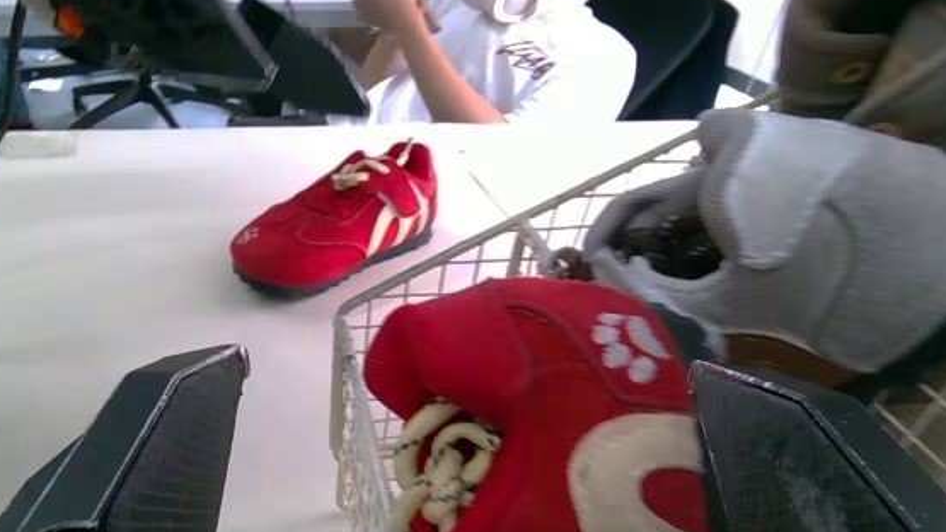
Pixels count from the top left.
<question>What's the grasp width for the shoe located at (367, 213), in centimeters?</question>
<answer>about 6.1cm</answer>
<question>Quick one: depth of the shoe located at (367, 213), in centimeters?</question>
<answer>about 43.0cm</answer>
